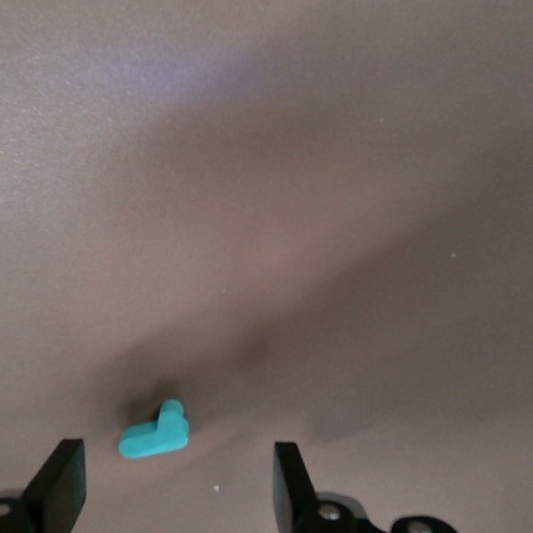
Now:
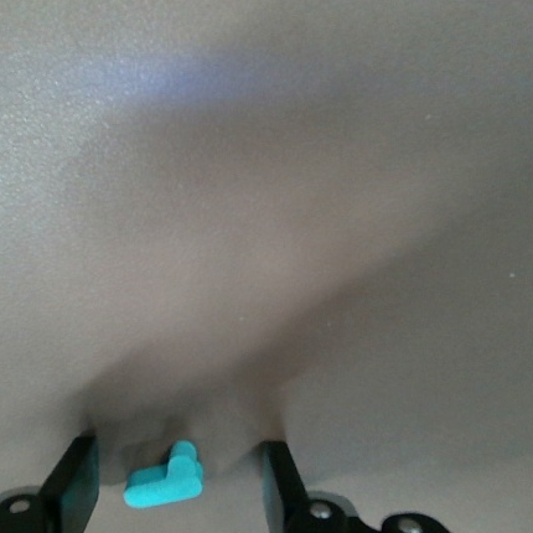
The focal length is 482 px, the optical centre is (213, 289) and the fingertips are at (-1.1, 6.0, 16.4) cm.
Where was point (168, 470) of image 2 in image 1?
[158, 425]
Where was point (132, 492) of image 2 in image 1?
[125, 444]
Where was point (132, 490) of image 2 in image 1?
[125, 442]
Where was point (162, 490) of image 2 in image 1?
[153, 442]
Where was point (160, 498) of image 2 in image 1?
[151, 450]
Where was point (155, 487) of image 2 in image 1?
[146, 440]
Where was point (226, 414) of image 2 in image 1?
[210, 376]
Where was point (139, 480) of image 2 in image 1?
[132, 433]
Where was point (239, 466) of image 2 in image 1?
[222, 423]
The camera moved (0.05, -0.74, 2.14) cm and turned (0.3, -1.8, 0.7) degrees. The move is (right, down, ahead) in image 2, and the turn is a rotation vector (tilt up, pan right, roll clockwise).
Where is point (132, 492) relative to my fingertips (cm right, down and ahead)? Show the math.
Same point in image 1: (125, 444)
Lens distortion: small
Corrected for the turn = (125, 444) rotated by (-0.3, 1.8, -0.7) degrees = (142, 447)
Shift in y = 447 - 492 = -45 px
Pixels from centre = 447 - 289 = 158 px
Depth = (focal length * move down - pixels from centre * move ahead) / shift = (482 * (-0.74) - 158 * 2.14) / (-45) = (-356.68 - 338.12) / (-45) = -694.8 / (-45) = 15.4 cm
Right of the camera = (x - centre x) * depth / focal length = (132 - 213) * 15.4 / 482 = -2.6 cm
Down from the camera = (y - centre y) * depth / focal length = (492 - 289) * 15.4 / 482 = 6.5 cm
From the fingertips = (right, down, depth) - fingertips = (-2.6, 6.5, 15.4) - (-1.1, 6.0, 16.4) = (-1.5, 0.5, -1.0) cm
Is that point where the fingertips would close? yes
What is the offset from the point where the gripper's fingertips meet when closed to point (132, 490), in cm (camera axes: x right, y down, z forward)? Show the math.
Same point in image 1: (125, 442)
Lens distortion: small
Corrected for the turn = (125, 442) rotated by (-0.3, 1.8, -0.7) degrees = (142, 445)
Shift in y = 445 - 490 = -45 px
Pixels from centre = 445 - 289 = 156 px
Depth = (focal length * move down - pixels from centre * move ahead) / shift = (482 * (-0.74) - 156 * 2.14) / (-45) = (-356.68 - 333.84) / (-45) = -690.52 / (-45) = 15.3 cm
Right of the camera = (x - centre x) * depth / focal length = (132 - 213) * 15.3 / 482 = -2.6 cm
Down from the camera = (y - centre y) * depth / focal length = (490 - 289) * 15.3 / 482 = 6.4 cm
From the fingertips = (right, down, depth) - fingertips = (-2.6, 6.4, 15.3) - (-1.1, 6.0, 16.4) = (-1.5, 0.4, -1.1) cm
Is that point where the fingertips would close? yes
